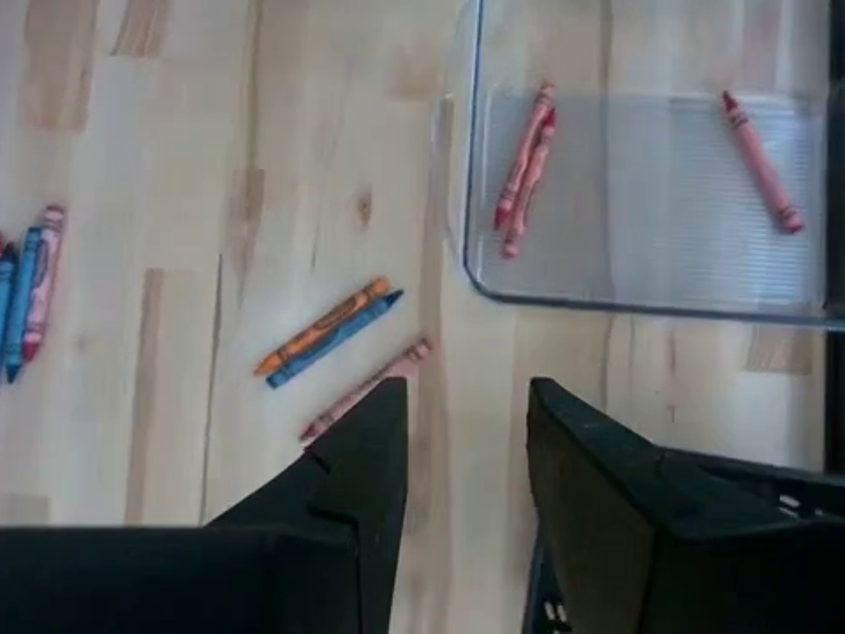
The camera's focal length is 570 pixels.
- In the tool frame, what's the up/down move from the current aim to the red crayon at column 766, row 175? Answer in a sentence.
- According to the wrist camera, the red crayon at column 766, row 175 sits relative to the claw's center line at 1.5 centimetres up.
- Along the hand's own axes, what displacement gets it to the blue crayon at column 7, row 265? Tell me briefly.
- It's 25.2 centimetres left, 3.3 centimetres down and 22.2 centimetres forward.
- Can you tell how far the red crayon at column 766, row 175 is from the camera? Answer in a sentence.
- The scene depth at the red crayon at column 766, row 175 is 33.4 centimetres.
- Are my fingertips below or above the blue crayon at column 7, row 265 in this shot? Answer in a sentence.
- In the shot, the fingertips are below the blue crayon at column 7, row 265.
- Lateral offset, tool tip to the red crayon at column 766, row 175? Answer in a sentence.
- Measured sideways from the fingers, the position of the red crayon at column 766, row 175 is 19.2 centimetres right.
